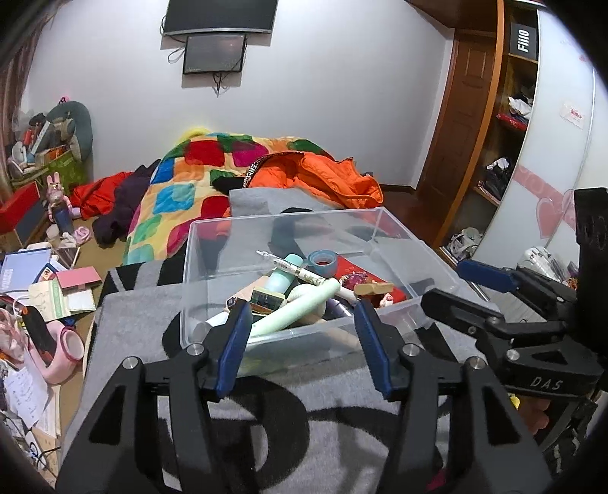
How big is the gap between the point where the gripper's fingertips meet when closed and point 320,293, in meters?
0.075

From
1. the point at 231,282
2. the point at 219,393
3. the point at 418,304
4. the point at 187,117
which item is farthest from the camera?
the point at 187,117

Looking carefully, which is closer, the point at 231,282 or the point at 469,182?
the point at 231,282

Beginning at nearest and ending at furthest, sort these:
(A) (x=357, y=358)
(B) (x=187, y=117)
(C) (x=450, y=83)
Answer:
(A) (x=357, y=358)
(B) (x=187, y=117)
(C) (x=450, y=83)

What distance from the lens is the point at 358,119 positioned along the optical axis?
1.735 m

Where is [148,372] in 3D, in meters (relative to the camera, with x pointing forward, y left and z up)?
(0.062, 0.057, -0.047)

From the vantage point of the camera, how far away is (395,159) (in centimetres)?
212.4

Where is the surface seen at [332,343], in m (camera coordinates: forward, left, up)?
(0.178, -0.023, -0.080)

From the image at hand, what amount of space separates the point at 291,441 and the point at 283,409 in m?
0.030

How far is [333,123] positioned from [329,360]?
187.7cm

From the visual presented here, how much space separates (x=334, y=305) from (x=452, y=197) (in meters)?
2.148

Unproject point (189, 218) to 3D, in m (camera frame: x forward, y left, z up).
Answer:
(0.527, 0.286, 0.066)

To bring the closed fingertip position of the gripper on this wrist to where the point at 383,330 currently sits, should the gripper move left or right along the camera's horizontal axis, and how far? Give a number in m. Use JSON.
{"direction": "right", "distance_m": 0.032}

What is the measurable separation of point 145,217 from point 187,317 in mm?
539

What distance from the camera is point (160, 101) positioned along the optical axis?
3.732ft

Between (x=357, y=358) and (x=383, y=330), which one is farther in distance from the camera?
(x=357, y=358)

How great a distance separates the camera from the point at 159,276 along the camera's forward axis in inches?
10.50

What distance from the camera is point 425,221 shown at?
198.6 centimetres

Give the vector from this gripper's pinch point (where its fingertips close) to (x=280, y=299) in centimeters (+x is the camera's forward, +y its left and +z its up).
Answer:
(9.3, 2.3, -1.8)

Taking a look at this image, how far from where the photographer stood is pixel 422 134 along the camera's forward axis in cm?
200.3

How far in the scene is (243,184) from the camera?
0.627 meters

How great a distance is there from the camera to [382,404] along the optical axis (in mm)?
166

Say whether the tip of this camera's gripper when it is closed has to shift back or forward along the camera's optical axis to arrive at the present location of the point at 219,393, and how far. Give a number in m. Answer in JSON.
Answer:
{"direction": "back", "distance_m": 0.070}

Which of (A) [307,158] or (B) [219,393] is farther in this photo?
(A) [307,158]

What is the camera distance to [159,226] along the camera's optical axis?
497 millimetres

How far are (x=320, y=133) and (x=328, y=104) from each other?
0.850 ft

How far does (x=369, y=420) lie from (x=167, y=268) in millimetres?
298
